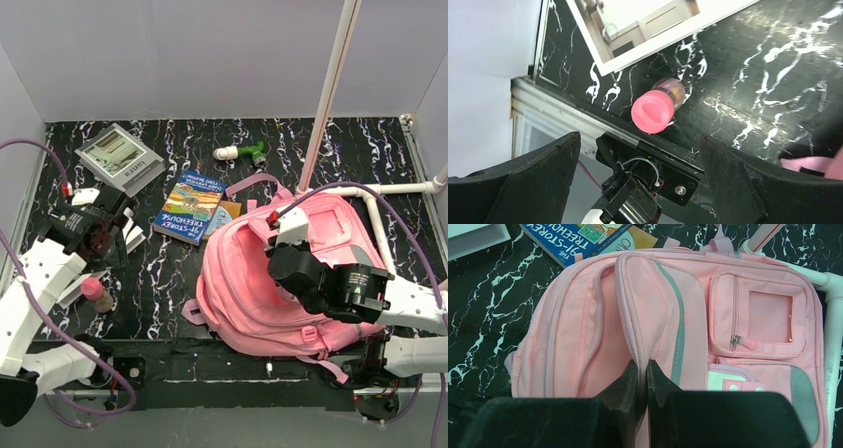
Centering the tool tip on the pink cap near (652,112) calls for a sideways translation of 1.3 centimeters right.
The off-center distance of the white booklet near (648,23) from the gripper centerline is 1.1 centimeters right.
